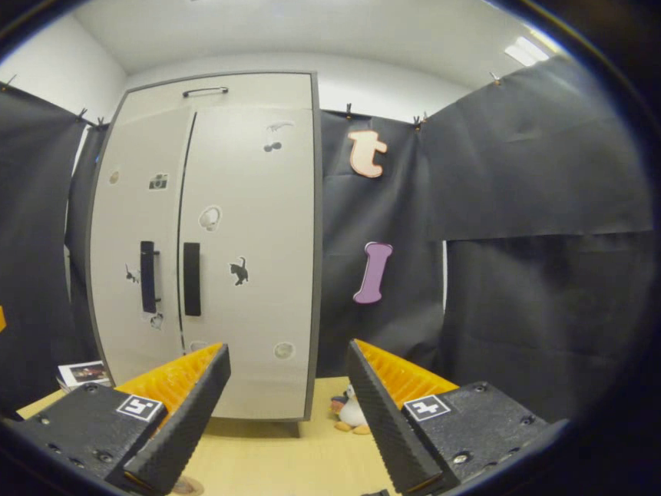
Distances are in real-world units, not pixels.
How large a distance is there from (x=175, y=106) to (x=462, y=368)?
1.40 meters

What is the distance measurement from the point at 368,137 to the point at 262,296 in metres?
0.98

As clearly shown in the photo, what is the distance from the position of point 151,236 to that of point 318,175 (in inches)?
13.84

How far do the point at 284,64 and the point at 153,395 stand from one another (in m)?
1.59

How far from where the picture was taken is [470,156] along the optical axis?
0.82 metres

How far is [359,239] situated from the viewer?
1024mm

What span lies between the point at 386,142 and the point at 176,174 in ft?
3.21

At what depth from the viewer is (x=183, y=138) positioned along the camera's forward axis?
1.270 feet

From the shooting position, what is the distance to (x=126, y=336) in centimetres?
35.1

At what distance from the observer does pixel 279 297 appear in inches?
17.07

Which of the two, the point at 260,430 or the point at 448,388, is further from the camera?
the point at 260,430

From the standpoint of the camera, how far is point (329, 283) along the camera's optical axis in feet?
3.26

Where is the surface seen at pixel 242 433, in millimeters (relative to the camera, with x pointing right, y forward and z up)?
(-217, 477, -612)

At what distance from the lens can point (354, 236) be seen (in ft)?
3.35

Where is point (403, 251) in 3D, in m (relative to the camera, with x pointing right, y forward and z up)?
(0.328, 1.062, -0.017)

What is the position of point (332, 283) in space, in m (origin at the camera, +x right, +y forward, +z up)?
(0.012, 0.997, -0.165)

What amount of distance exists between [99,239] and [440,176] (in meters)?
1.24

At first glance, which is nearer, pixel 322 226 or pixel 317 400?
pixel 322 226

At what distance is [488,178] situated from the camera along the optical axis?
0.75 meters

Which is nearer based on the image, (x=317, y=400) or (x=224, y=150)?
(x=224, y=150)

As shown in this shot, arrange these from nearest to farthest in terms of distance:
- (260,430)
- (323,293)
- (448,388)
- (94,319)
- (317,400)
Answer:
(448,388)
(94,319)
(260,430)
(317,400)
(323,293)

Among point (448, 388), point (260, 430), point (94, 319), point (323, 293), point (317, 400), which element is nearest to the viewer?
point (448, 388)

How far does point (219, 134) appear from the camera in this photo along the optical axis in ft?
1.31
